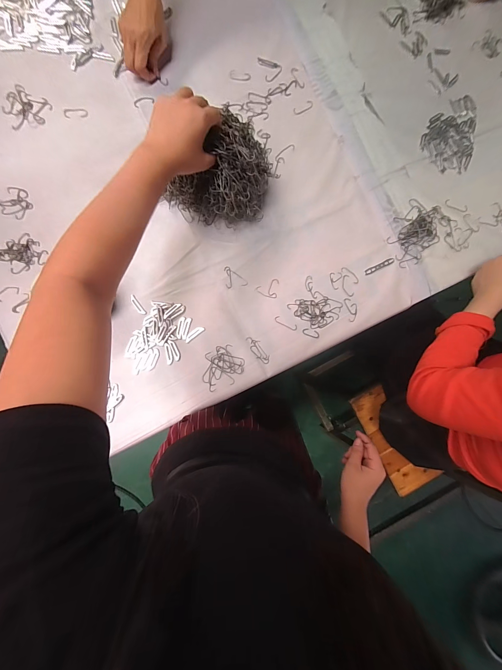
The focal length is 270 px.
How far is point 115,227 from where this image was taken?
0.272 meters

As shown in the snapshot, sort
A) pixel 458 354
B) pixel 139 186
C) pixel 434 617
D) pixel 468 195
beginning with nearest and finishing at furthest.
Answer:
pixel 139 186 < pixel 458 354 < pixel 468 195 < pixel 434 617

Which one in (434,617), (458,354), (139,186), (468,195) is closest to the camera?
(139,186)

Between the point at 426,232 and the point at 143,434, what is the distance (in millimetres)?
658

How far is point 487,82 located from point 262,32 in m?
0.496

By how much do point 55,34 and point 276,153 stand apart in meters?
0.491

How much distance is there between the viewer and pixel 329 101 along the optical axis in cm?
55.2

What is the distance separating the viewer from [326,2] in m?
0.568

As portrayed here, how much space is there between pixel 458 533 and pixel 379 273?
162.3 cm

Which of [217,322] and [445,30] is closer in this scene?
[217,322]

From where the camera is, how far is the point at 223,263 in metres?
0.506

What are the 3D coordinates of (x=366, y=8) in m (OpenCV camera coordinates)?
(0.249, -0.705, 0.579)

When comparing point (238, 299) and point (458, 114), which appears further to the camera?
point (458, 114)

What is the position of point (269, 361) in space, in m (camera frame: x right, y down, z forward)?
(0.035, 0.049, 0.501)

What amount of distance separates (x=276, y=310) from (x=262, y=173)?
0.754ft

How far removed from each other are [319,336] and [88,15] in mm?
784

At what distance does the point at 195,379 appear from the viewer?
0.488 metres

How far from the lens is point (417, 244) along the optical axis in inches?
21.13

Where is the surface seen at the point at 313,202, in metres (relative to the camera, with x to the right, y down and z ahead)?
(0.125, -0.262, 0.530)

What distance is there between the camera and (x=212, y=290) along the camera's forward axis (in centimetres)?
50.3

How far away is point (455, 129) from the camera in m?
0.556

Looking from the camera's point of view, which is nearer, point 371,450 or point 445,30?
point 371,450

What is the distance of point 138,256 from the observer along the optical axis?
1.626 feet
